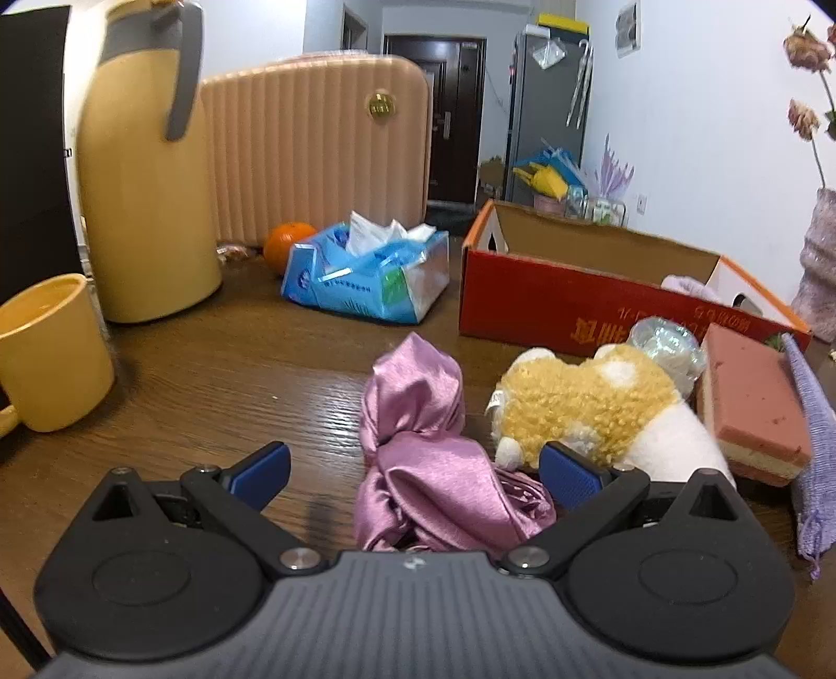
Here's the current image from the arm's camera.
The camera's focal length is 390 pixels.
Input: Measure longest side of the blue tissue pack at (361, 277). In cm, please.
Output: around 14.6 centimeters
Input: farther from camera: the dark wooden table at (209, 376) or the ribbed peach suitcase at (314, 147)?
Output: the ribbed peach suitcase
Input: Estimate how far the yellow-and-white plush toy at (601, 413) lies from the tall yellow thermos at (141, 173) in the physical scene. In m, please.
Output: around 0.358 meters
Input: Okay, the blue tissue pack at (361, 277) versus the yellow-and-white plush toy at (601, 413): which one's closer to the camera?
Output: the yellow-and-white plush toy
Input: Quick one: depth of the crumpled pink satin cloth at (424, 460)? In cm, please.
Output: around 13.5 centimeters
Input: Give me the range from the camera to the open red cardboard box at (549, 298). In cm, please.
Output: around 26.6 centimeters
